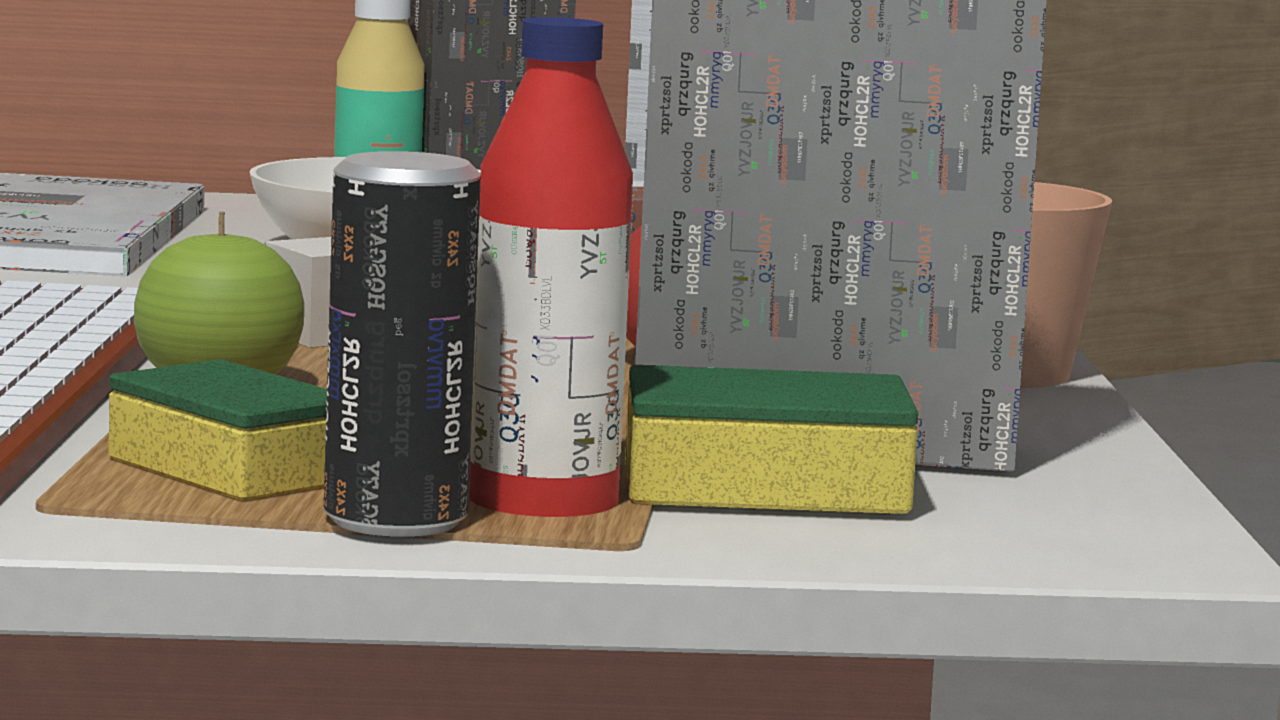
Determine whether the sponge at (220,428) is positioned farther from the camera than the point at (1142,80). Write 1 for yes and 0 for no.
0
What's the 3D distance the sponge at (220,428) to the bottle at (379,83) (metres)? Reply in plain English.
Straight-line distance, the sponge at (220,428) to the bottle at (379,83): 0.63m.
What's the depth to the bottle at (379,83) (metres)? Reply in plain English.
Looking through the camera, the bottle at (379,83) is about 1.94m away.
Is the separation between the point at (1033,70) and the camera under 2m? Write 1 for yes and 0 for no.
1
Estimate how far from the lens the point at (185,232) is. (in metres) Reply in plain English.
Measured from the camera, the point at (185,232) is 1.93m away.
